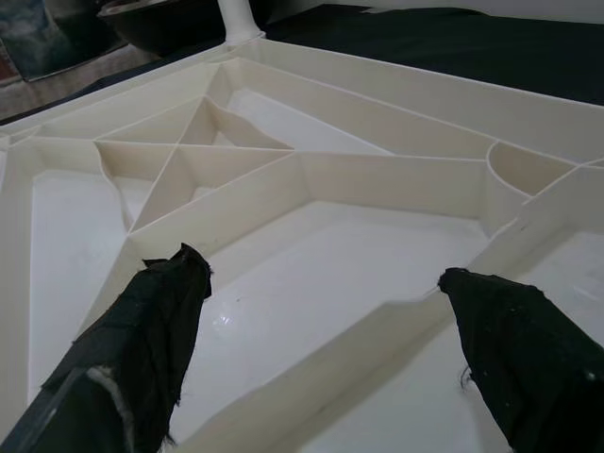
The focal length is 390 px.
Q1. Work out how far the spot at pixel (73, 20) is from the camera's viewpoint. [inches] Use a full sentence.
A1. The camera sees the spot at pixel (73, 20) at a depth of 32.6 in.

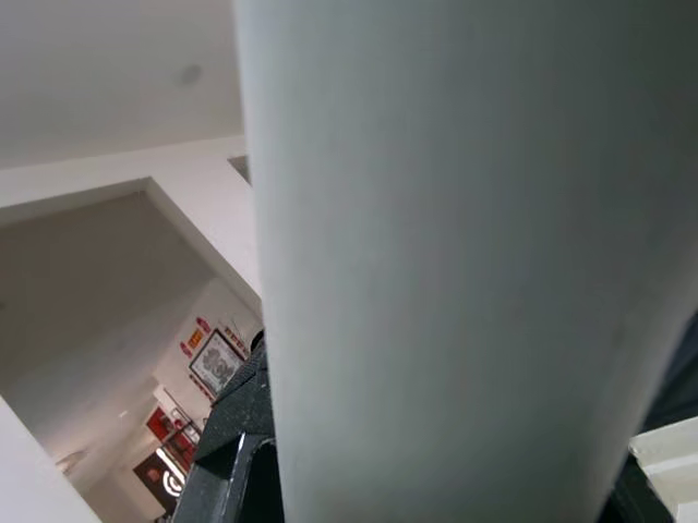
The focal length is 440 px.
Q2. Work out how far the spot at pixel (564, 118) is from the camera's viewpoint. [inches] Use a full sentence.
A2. The camera sees the spot at pixel (564, 118) at a depth of 1.4 in.

